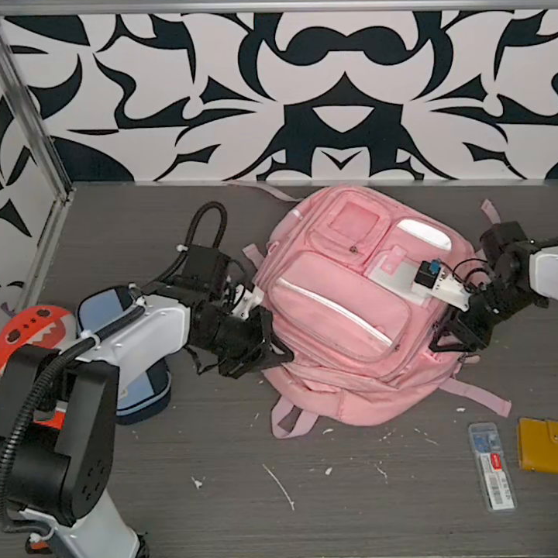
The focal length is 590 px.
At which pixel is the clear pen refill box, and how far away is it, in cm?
(485, 437), 88.3 cm
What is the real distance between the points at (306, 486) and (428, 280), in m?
0.35
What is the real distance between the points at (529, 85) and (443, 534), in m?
0.80
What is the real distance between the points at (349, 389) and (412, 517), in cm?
19.6
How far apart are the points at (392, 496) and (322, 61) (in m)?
0.74
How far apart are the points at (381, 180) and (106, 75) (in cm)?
59.4
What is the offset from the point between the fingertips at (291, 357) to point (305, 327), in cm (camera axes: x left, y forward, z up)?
-2.2, 0.7, 4.5
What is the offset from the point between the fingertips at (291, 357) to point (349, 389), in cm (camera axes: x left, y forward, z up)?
-8.8, -1.6, -4.5
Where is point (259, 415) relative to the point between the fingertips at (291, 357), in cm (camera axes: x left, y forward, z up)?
5.1, 2.4, -9.5
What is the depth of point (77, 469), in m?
0.47
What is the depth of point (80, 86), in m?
1.11
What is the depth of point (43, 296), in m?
1.08
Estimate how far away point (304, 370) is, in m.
0.87
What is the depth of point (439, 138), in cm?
121.2
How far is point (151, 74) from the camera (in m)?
1.08
